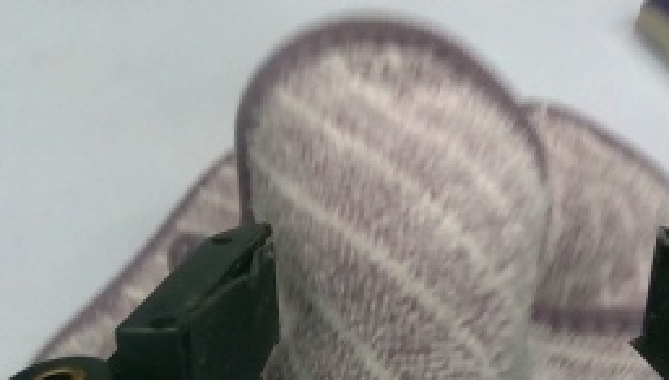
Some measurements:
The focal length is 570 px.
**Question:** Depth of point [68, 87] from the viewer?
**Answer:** 9.6 in

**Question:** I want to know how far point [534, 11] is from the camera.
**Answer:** 9.7 in

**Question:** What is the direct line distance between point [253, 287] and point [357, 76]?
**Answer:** 2.1 in

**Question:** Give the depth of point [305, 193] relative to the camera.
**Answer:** 4.0 in

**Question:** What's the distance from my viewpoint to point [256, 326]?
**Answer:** 3.4 in

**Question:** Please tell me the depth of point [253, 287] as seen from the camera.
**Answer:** 3.3 in

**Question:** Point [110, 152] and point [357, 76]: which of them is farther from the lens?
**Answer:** Point [110, 152]

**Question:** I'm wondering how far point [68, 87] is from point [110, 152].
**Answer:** 1.8 in

